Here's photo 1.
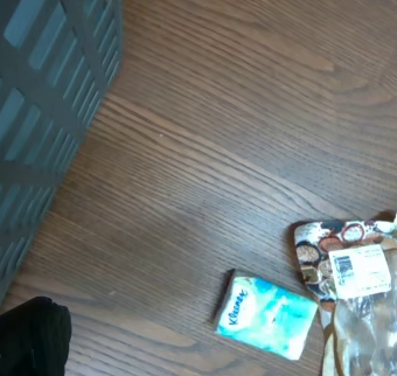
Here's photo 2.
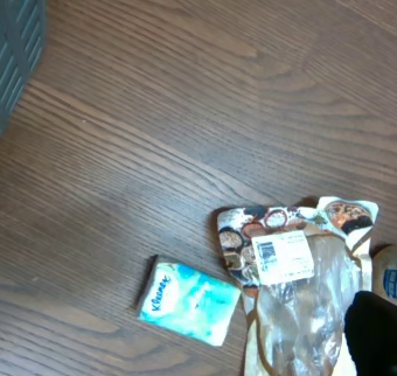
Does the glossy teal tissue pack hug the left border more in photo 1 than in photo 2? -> no
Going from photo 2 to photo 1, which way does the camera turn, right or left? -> left
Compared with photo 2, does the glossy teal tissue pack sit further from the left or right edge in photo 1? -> left
